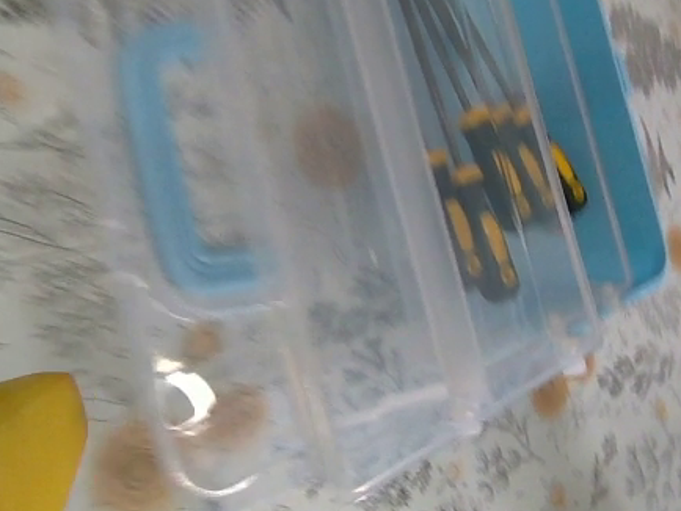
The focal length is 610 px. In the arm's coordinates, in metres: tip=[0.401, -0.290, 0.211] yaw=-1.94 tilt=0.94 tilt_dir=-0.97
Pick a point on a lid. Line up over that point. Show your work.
Lid: pixel (324, 188)
Spot straight below the gripper: (88, 371)
Error right in the picture: about 0.107 m
Error up in the picture: about 0.090 m
Picture right, in the arm's axes = (cos(yaw), sin(yaw)) = (cos(-1.94), sin(-1.94)) = (-0.361, -0.933)
Picture up, in the arm's axes = (-sin(yaw), cos(yaw)) = (0.933, -0.361)
Move = error right * picture right + error up * picture up = 0.107 * (-0.361, -0.933) + 0.090 * (0.933, -0.361) = (0.045, -0.132) m
Goal = tip + move = (0.401, -0.290) + (0.045, -0.132) = (0.446, -0.422) m
Distance to move = sqrt(0.045^2 + (-0.132)^2) = 0.139 m
Lined up before moving (within 0.02 m)? 0.139 >= 0.02, so no
